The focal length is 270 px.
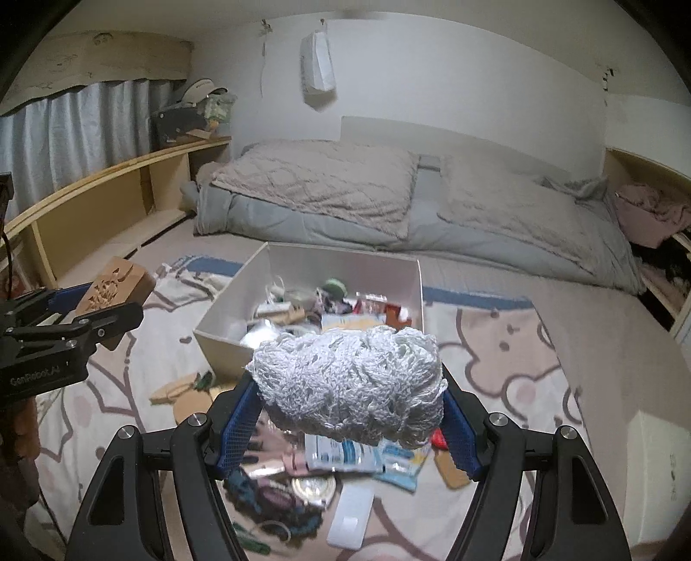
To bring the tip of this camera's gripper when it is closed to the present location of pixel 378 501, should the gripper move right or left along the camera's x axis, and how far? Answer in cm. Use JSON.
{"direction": "right", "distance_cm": 3.4}

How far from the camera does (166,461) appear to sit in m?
0.06

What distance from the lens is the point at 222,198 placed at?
76.9cm

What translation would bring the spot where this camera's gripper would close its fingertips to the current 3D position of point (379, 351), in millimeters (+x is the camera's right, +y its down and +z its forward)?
(10, -17, -33)

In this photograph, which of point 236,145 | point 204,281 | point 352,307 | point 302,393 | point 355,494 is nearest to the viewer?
point 302,393

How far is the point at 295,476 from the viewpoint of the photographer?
25.6 cm

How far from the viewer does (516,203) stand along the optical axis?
755 mm

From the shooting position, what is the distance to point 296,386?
0.305 ft

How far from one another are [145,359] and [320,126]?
1108 mm

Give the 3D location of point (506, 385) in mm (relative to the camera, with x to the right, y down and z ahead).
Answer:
(277, 153, 387)

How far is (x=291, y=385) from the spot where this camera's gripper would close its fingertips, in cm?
4.2

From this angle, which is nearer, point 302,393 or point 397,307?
point 302,393

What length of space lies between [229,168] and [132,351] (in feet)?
2.28

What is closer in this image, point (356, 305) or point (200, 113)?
point (356, 305)

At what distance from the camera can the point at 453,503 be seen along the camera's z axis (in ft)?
0.77

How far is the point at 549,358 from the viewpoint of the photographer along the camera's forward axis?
0.42m

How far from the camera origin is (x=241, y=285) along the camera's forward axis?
0.45m

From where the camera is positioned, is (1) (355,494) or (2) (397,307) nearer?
(1) (355,494)

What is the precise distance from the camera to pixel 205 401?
326mm

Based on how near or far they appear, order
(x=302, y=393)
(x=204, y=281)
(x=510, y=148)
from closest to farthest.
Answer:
(x=302, y=393)
(x=204, y=281)
(x=510, y=148)

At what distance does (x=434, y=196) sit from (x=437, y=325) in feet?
1.99

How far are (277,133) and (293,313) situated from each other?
1021 mm

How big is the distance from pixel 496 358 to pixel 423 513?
0.32 meters

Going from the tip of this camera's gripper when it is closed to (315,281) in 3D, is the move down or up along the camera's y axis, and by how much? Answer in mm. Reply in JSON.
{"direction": "up", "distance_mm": 69}

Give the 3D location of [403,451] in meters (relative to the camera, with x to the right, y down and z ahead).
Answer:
(0.070, 0.195, 0.291)

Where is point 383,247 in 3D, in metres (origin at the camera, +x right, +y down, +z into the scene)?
(0.109, -0.151, 0.807)

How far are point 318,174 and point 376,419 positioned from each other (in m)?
0.89
